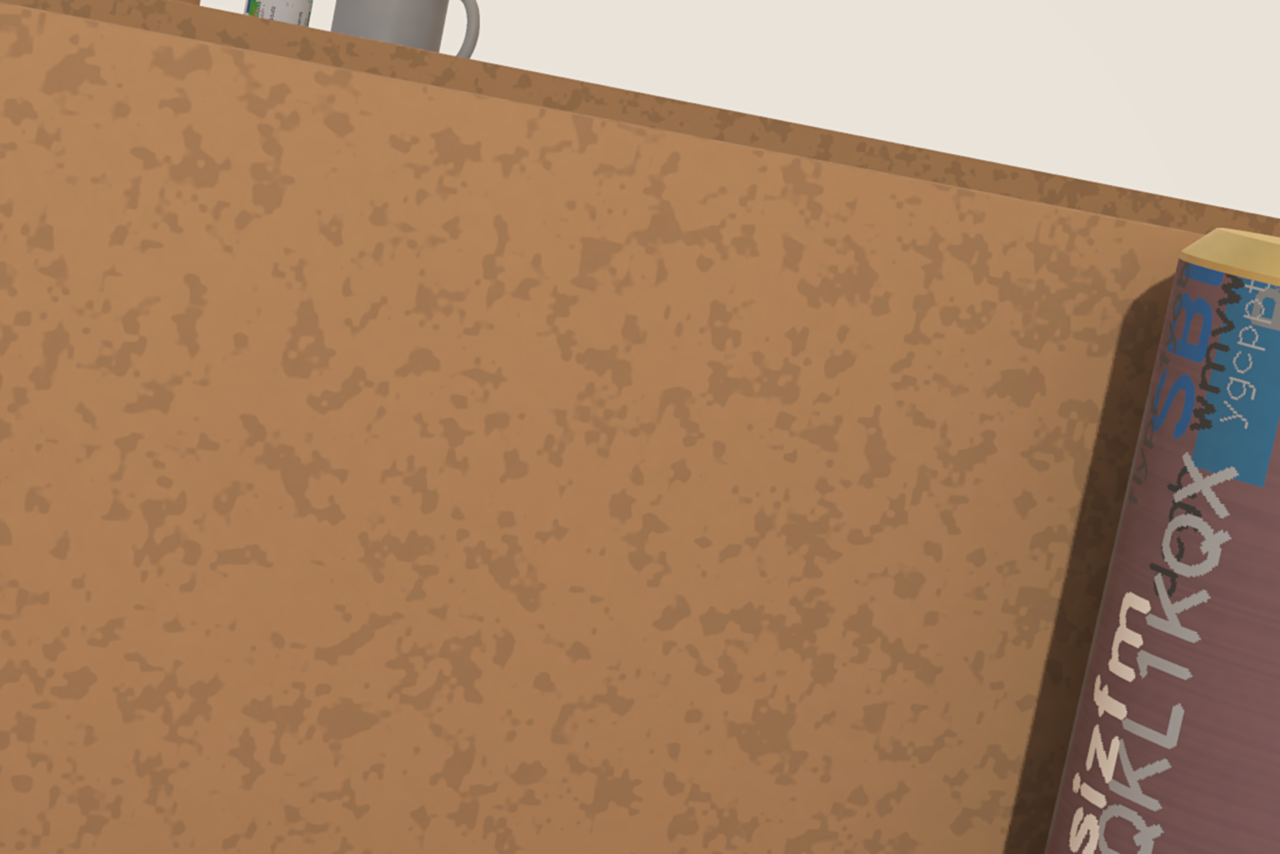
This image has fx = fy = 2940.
Please tell me the depth of the spot at 191,295 as seen from the camera.
a: 38 cm b: 25 cm c: 56 cm d: 82 cm
Answer: a
Camera-to-spot at 780,538 range?
a: 22 cm b: 41 cm
Answer: b
Could you tell me how far apart the spot at 39,753 and the spot at 894,239 really are?
a: 6 cm b: 13 cm
Answer: b
Where along the depth axis is the spot at 62,597, counting from the camera?
a: 38 cm b: 21 cm
Answer: a
From where this photo was taken, how far away is the spot at 625,507?
a: 40 cm b: 20 cm c: 10 cm
Answer: a
the depth at the spot at 894,239?
a: 26 cm b: 41 cm
Answer: b
I want to know how far the spot at 597,627 is from the camera.
a: 40 cm b: 75 cm
Answer: a
